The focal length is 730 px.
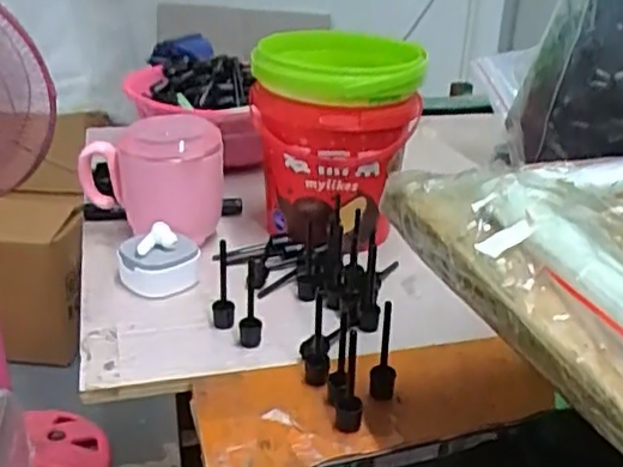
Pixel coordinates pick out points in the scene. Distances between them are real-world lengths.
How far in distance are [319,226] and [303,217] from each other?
0.066 feet

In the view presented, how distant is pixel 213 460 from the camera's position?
15.02 inches

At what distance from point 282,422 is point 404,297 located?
0.179 meters

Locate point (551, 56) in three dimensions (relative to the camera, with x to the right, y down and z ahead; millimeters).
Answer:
(155, -114, 466)

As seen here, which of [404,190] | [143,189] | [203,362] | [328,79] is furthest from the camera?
[143,189]

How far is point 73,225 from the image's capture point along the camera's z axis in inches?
57.64

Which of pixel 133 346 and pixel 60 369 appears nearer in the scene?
pixel 133 346

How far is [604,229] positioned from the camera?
304mm

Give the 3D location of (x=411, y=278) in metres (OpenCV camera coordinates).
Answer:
(0.077, 0.035, 0.560)

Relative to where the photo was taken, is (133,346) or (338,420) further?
(133,346)

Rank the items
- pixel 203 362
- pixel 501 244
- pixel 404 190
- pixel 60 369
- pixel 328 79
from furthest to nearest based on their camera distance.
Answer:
1. pixel 60 369
2. pixel 328 79
3. pixel 203 362
4. pixel 404 190
5. pixel 501 244

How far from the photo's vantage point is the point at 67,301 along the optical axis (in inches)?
61.52

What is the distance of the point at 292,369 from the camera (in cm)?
45.1

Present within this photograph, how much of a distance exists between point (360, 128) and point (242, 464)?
260 mm

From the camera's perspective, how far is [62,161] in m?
1.277

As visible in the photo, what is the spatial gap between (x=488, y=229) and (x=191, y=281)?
0.897 feet

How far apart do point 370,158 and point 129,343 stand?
0.718 ft

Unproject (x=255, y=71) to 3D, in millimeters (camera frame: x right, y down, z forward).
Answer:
(-42, -123, 556)

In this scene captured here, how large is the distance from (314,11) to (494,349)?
123.1cm

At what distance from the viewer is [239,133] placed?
2.251 ft

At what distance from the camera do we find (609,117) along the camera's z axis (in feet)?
1.478

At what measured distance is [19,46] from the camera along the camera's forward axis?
0.944 m
